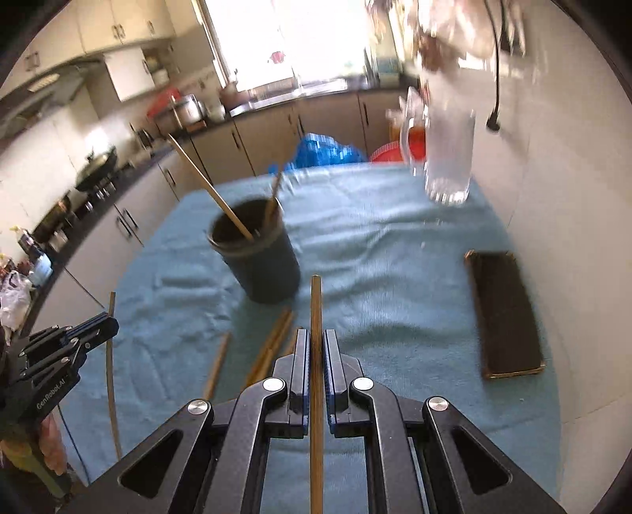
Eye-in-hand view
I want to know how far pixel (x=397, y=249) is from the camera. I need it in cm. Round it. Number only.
30
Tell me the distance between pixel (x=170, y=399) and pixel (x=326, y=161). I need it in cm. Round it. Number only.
71
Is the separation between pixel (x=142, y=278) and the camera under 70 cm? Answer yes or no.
Yes
